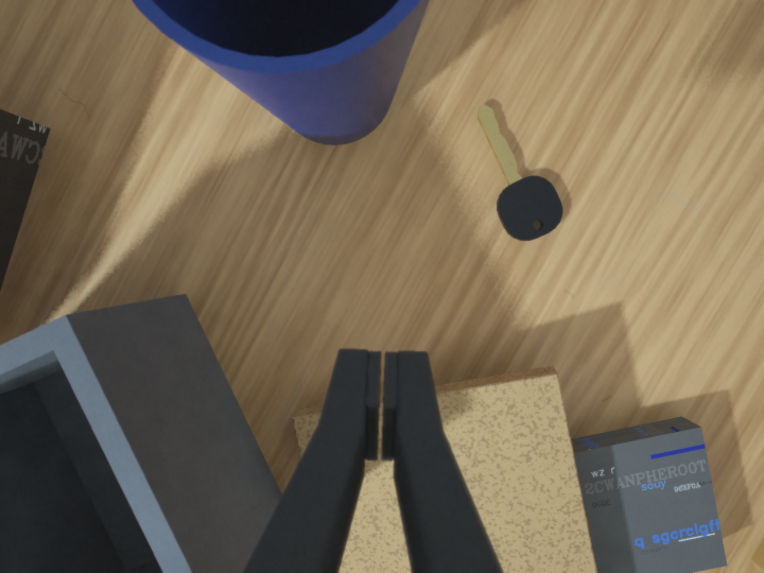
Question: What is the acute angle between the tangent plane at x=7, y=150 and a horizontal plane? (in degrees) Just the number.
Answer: 90

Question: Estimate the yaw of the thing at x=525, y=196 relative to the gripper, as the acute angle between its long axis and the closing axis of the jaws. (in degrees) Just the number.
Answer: 62

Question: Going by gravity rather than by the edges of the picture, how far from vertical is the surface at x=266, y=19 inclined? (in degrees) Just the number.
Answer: 5

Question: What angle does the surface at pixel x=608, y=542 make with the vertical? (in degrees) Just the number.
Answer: 90

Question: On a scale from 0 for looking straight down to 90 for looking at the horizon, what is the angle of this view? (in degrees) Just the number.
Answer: 3

